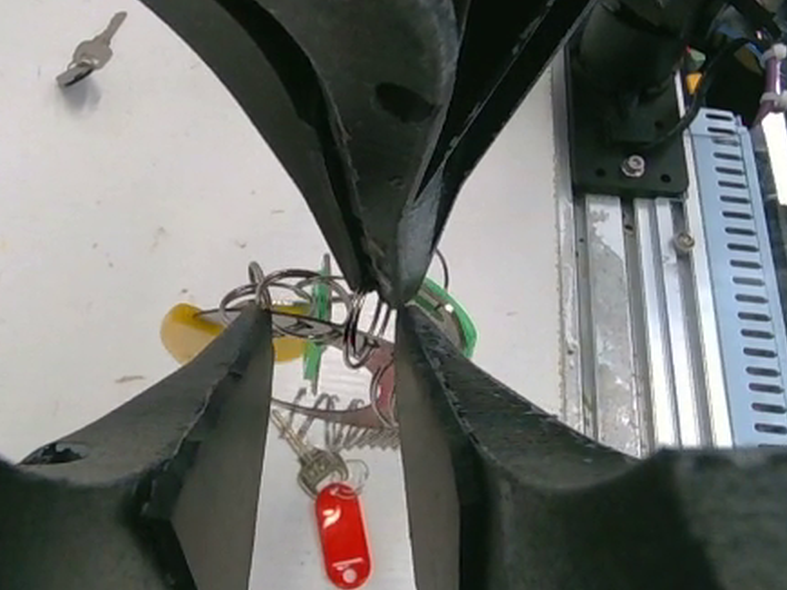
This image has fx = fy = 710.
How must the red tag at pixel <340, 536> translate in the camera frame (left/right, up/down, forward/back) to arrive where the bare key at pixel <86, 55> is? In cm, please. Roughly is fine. Left 17 cm, up 27 cm and forward 14 cm.
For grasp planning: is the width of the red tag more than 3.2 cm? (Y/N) N.
